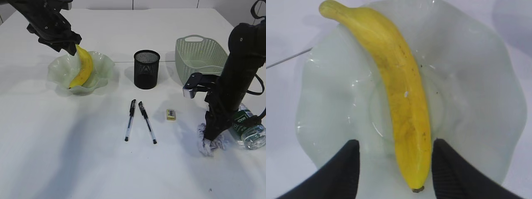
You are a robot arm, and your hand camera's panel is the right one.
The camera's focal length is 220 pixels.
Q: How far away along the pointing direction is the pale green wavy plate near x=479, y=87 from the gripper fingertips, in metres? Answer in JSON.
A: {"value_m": 0.135}
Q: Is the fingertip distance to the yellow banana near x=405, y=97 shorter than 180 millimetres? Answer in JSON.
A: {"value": true}
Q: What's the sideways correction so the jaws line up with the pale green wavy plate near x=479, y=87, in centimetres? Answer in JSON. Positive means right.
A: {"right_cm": 9.7}
